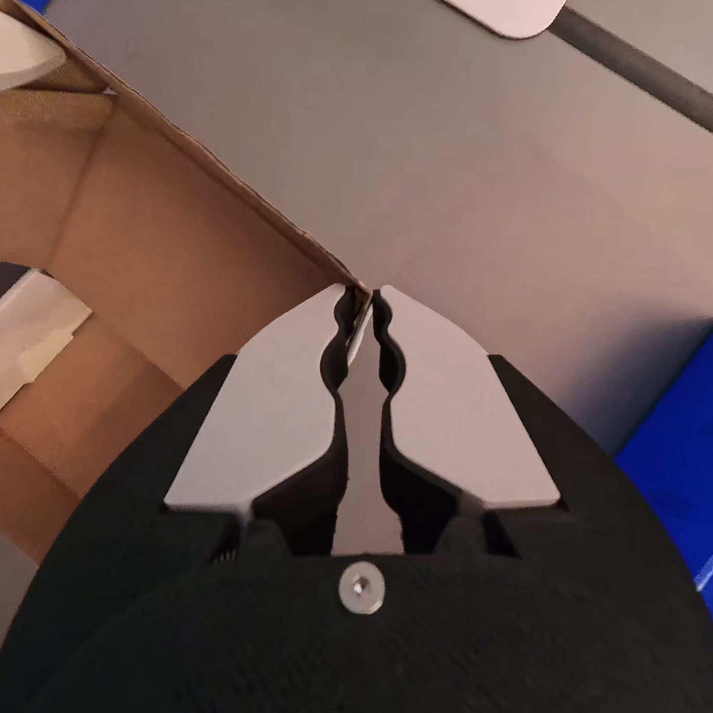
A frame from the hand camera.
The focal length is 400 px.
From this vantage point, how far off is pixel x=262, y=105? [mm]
256mm

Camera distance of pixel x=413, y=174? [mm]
257mm

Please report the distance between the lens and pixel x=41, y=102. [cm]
14.5cm

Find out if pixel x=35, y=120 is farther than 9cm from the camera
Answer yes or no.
Yes

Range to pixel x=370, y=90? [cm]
25.4cm

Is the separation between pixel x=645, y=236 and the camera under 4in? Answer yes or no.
No

